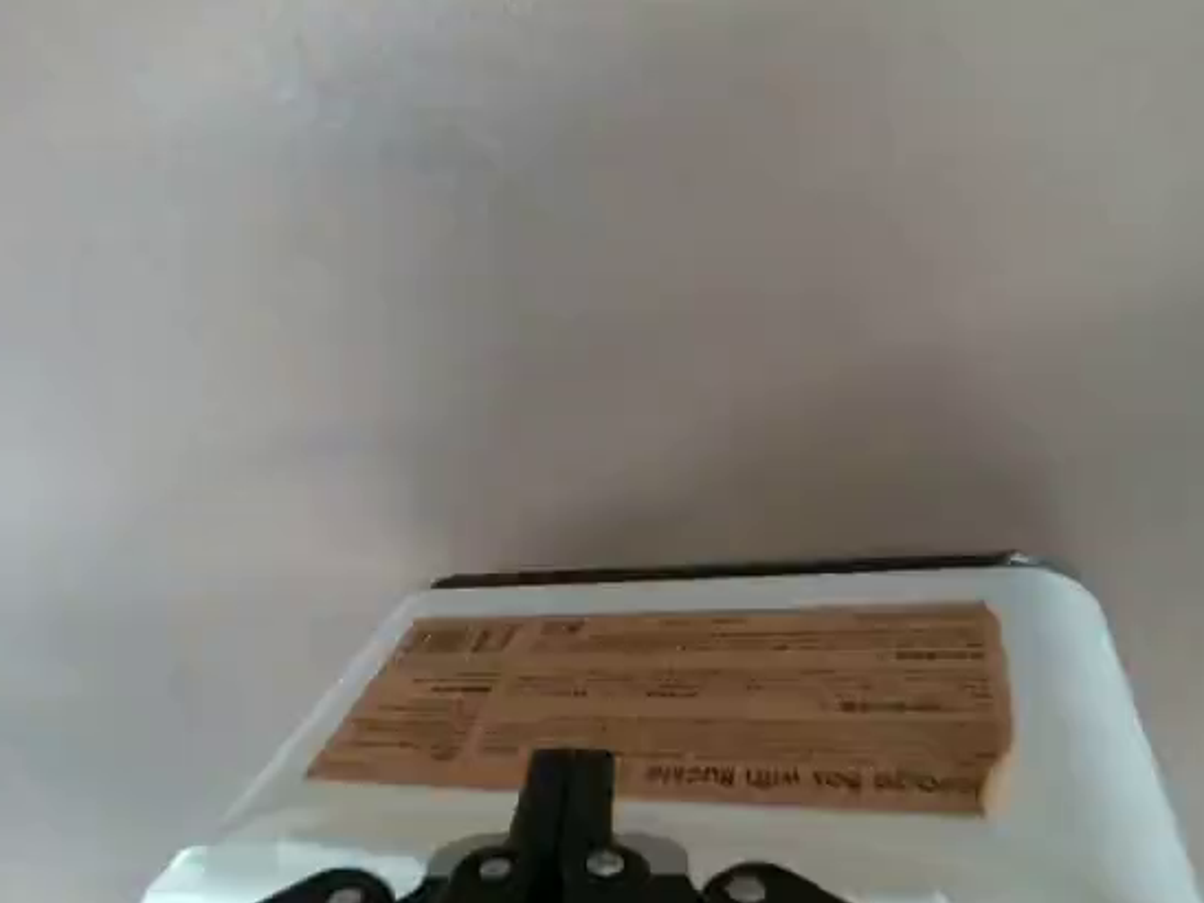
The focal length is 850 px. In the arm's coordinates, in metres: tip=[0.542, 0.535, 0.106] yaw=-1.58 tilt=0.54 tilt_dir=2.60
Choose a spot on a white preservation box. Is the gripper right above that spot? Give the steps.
White preservation box: at (1060, 893)
Where the gripper would land: (693, 514)
Offset right in the picture ≈ 0.078 m
Offset up in the picture ≈ 0.011 m (measured parallel to the ground, though from here the point appears below the landing spot)
Picture right, in the arm's axes = (cos(yaw), sin(yaw)) = (cos(-1.58), sin(-1.58)) = (-0.009, -1.000)
Picture up, in the arm's axes = (-sin(yaw), cos(yaw)) = (1.000, -0.009)
Move = offset right · picture right + offset up · picture up = 0.078 · (-0.009, -1.000) + 0.011 · (1.000, -0.009) = (0.010, -0.078) m
New position = tip + move = (0.542, 0.535) + (0.010, -0.078) = (0.552, 0.457) m
Distance to move = √(0.010² + (-0.078)²) = 0.079 m
Lined up (within 0.02 m)? 0.079 ≥ 0.02, so no
